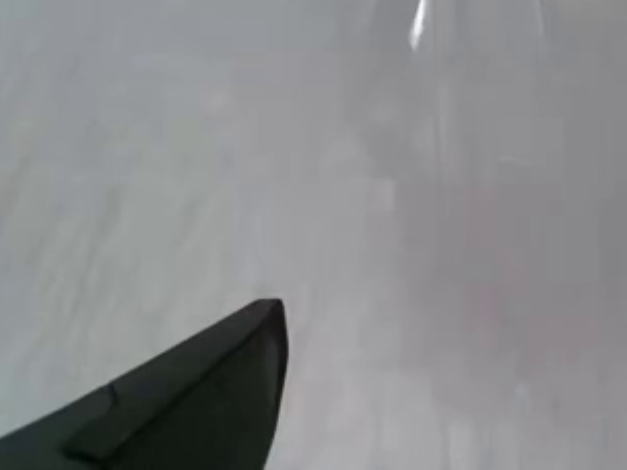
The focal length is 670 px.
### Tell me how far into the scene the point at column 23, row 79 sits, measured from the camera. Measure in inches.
9.8 inches.

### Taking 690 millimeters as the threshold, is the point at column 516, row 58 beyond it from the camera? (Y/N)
N.

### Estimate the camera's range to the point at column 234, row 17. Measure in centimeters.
27.7 centimeters.

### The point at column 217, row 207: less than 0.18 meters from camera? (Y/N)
N.

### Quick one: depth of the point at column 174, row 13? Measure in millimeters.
274 millimeters.

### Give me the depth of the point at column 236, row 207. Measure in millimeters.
233 millimeters.

